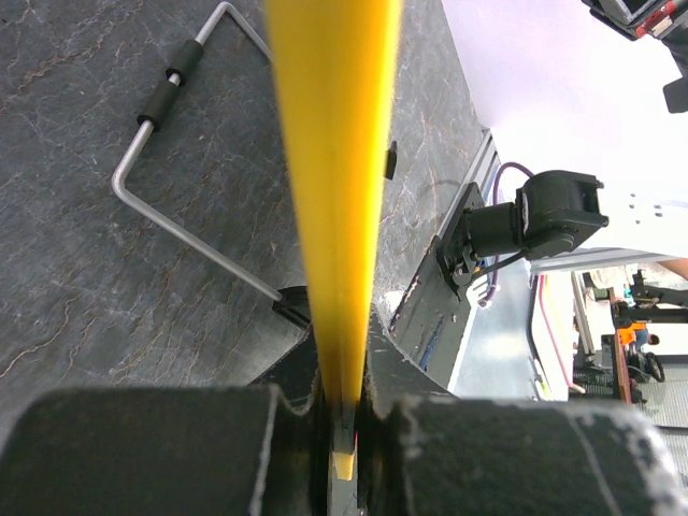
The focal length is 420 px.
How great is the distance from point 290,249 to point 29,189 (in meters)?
0.14

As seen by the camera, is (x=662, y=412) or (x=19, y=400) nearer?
(x=19, y=400)

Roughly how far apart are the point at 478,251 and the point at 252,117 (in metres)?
0.35

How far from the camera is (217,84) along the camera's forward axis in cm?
23.9

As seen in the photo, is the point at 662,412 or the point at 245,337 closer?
the point at 245,337

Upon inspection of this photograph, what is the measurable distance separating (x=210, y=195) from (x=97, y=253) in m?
0.07

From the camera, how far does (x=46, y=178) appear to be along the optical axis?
16.0cm

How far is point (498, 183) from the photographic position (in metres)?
0.68

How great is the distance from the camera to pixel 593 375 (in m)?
3.74

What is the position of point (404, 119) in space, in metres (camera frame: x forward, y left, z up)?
(0.454, -0.058, 0.150)

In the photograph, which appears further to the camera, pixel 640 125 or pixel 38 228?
pixel 640 125

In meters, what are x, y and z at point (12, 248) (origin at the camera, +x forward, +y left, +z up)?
(0.148, 0.120, 0.004)

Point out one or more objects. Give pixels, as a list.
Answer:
- wire stand (159, 104)

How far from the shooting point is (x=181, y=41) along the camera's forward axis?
22.2 centimetres

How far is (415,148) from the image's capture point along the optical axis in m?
0.47

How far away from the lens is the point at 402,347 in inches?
14.63

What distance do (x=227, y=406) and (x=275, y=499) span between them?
0.52 inches

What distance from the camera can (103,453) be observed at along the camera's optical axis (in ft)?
0.10
